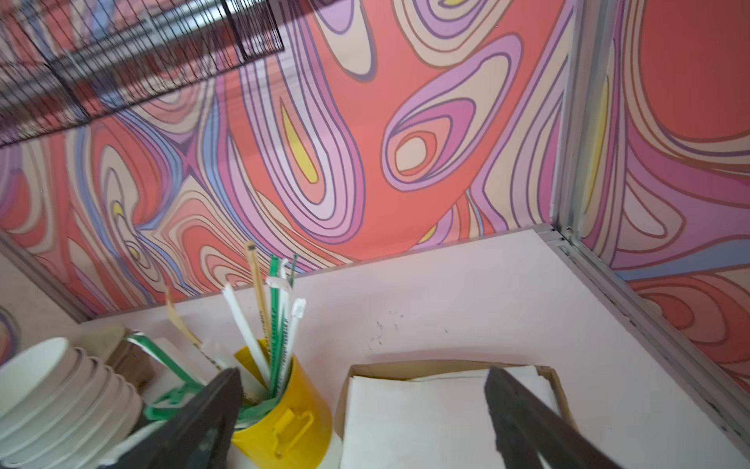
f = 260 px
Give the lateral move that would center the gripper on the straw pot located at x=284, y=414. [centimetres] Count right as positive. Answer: -7.3
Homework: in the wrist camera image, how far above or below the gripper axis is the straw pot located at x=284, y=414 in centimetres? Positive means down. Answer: 16.0
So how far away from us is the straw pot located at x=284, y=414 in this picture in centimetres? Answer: 24.3
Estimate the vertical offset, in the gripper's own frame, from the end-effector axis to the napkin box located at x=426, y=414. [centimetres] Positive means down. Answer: 18.5
